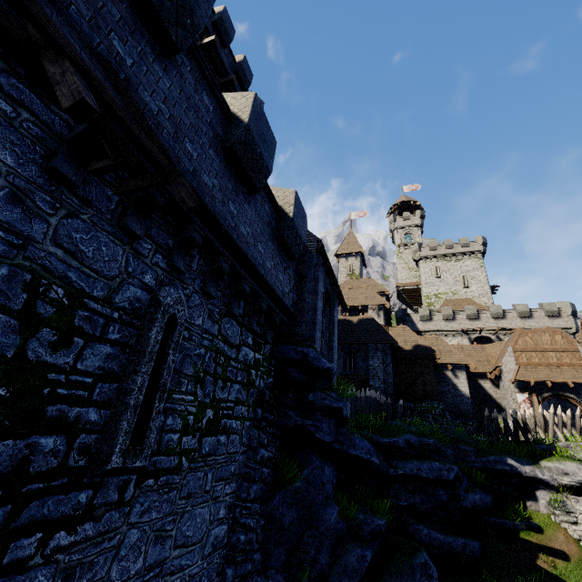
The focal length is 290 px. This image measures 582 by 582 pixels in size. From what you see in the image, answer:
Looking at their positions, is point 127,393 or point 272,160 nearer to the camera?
point 127,393

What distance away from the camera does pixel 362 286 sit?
34188 millimetres

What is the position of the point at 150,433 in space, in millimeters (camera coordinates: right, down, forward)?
(-2012, 2038, 4168)

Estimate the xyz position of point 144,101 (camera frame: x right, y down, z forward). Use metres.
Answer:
(-2.09, -2.69, 4.13)

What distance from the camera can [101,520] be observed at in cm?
356

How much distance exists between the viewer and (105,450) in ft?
11.8

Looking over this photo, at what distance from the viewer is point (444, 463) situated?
12.1 m

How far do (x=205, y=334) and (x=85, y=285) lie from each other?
2498 millimetres

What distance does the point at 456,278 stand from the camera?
49344mm

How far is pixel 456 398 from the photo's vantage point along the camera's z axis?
2455 centimetres

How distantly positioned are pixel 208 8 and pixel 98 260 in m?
4.69

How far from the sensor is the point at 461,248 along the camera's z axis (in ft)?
167

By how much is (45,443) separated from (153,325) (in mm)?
1789

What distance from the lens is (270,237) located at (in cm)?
823

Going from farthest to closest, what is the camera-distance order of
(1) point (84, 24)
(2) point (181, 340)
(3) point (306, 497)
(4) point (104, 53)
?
1. (3) point (306, 497)
2. (2) point (181, 340)
3. (4) point (104, 53)
4. (1) point (84, 24)

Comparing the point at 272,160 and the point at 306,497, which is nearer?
the point at 272,160

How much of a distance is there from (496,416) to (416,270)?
40.5 metres

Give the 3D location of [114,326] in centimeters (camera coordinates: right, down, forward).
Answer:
(-237, 48, 390)

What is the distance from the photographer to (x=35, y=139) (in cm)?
316

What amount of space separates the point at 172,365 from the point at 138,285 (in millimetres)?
1357

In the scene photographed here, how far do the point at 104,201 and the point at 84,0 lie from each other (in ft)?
7.33

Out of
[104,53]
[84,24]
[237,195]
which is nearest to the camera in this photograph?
[84,24]

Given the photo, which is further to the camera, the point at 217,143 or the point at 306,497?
the point at 306,497
